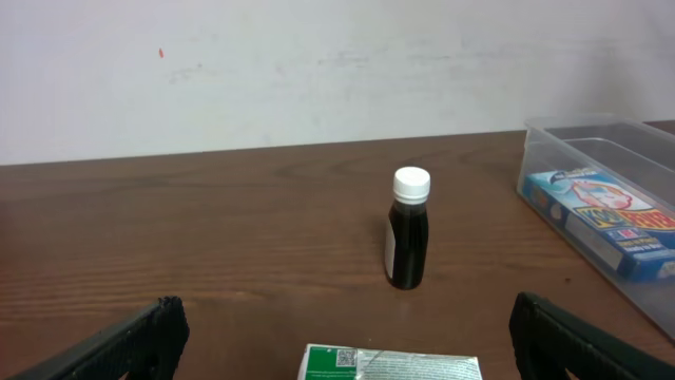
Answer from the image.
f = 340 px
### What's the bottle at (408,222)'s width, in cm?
roughly 3.4 centimeters

